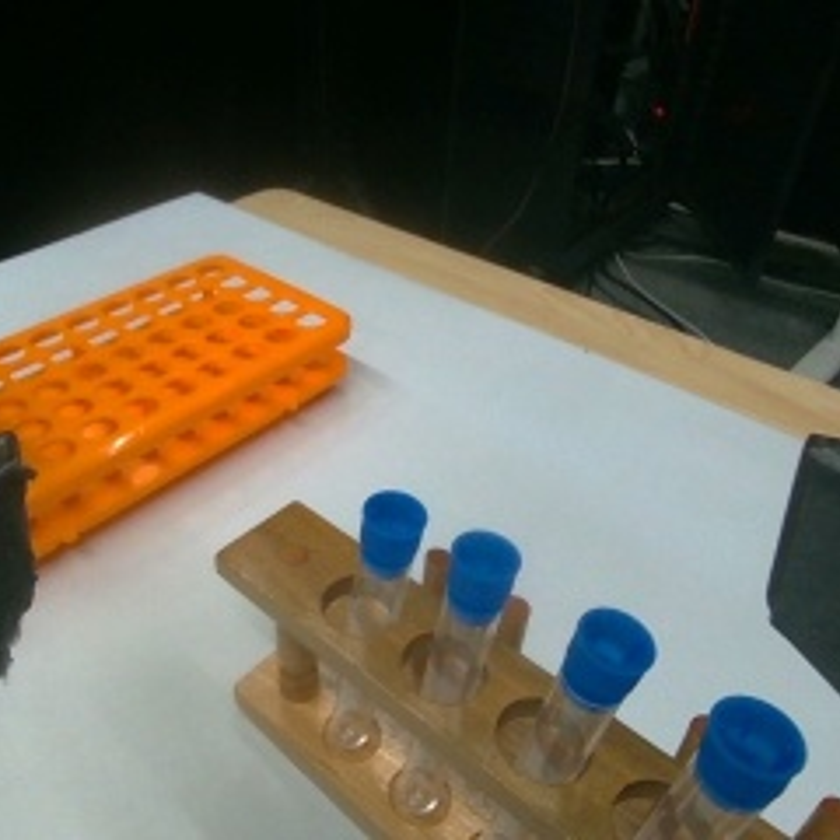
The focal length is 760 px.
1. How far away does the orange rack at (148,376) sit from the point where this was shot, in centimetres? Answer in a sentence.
The orange rack at (148,376) has a depth from the camera of 38.6 cm.
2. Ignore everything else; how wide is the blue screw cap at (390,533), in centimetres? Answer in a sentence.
In reality, the blue screw cap at (390,533) is 1.5 cm wide.
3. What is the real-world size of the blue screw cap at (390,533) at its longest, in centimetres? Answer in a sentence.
The true length of the blue screw cap at (390,533), not its pixel size, is 2.1 cm.
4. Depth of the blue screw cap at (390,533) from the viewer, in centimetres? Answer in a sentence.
The depth of the blue screw cap at (390,533) is 18.6 cm.
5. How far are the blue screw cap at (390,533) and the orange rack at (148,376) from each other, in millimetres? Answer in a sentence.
A straight line from the blue screw cap at (390,533) to the orange rack at (148,376) would be 231 mm long.
